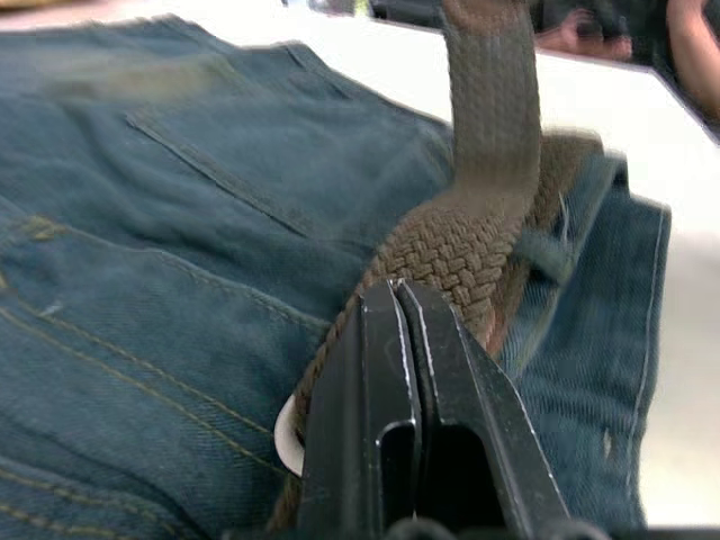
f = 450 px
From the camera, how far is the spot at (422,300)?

81 millimetres

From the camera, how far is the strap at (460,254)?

116 millimetres

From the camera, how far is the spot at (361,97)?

312 millimetres

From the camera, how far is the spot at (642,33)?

909 millimetres

